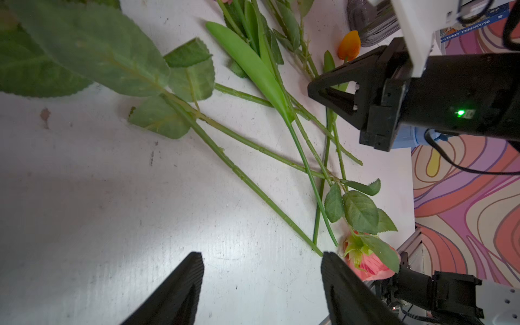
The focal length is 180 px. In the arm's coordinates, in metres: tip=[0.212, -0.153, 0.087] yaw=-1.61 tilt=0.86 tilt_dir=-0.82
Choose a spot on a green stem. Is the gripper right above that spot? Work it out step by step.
Green stem: pixel (172, 99)
Going straight down, the gripper lands at: (203, 230)
Offset right in the image ~ -0.034 m
Offset up in the image ~ 0.094 m
Image right, in the arm's axes = (cos(yaw), sin(yaw)) = (cos(-1.61), sin(-1.61)) = (-0.039, -0.999)
Image up, in the arm's axes = (-sin(yaw), cos(yaw)) = (0.999, -0.039)
Move = offset right * image right + offset up * image up = -0.034 * (-0.039, -0.999) + 0.094 * (0.999, -0.039) = (0.095, 0.030) m
New position = tip + move = (0.212, -0.153) + (0.095, 0.030) = (0.307, -0.123) m
Length of the move = sqrt(0.095**2 + 0.030**2) = 0.100 m
Lined up (within 0.02 m)? 0.100 >= 0.02, so no
